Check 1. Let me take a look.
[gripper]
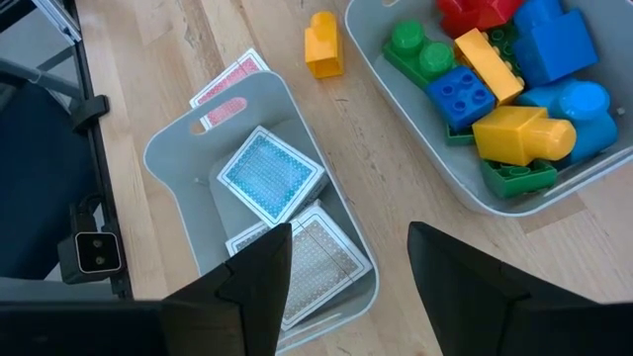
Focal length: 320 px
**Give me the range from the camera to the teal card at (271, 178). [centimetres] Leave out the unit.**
28.2

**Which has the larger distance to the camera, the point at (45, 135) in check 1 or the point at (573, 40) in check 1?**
point at (45, 135) in check 1

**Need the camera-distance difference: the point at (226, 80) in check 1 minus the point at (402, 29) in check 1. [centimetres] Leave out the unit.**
7.2

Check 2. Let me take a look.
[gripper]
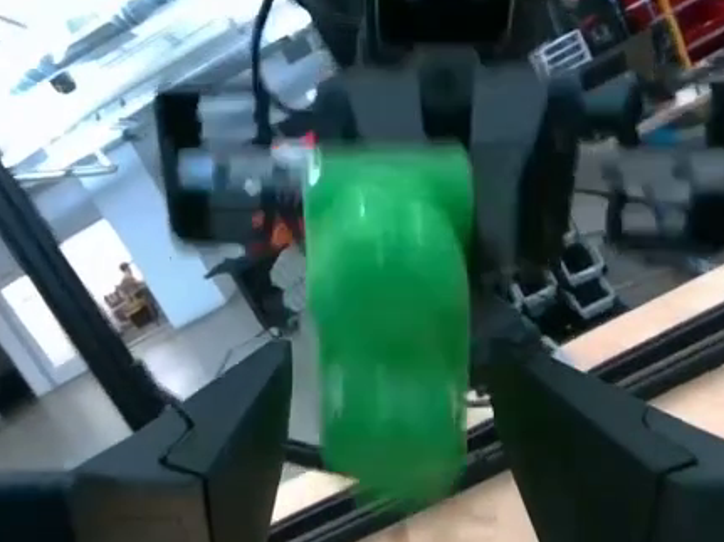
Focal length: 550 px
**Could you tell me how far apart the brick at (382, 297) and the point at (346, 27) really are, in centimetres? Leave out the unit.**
18.0

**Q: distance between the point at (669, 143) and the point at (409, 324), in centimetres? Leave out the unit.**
13.3

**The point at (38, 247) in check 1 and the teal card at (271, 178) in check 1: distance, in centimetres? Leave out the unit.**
85.2

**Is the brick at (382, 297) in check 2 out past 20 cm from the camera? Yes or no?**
no

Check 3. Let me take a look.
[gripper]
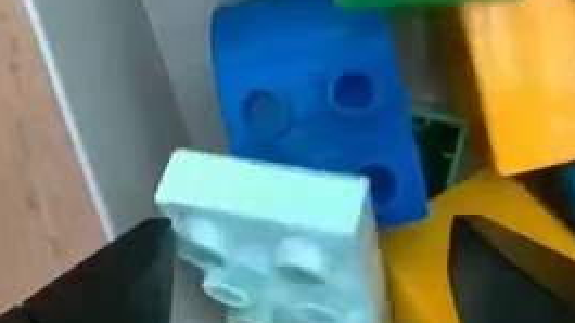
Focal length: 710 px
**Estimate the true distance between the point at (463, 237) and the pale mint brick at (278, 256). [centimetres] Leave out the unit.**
2.7

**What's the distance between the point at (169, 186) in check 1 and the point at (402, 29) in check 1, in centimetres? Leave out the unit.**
23.9

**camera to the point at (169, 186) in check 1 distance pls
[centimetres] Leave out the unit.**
27.9

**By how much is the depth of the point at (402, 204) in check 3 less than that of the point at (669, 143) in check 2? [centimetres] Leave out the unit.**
5.5

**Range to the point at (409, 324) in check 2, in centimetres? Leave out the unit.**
9.3

